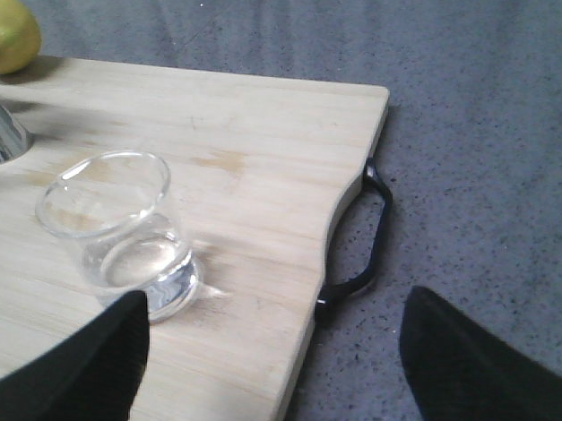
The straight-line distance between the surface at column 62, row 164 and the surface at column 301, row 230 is 16.6 centimetres.
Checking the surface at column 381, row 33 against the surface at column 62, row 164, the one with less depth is the surface at column 62, row 164.
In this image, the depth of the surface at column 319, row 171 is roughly 25.4 centimetres.
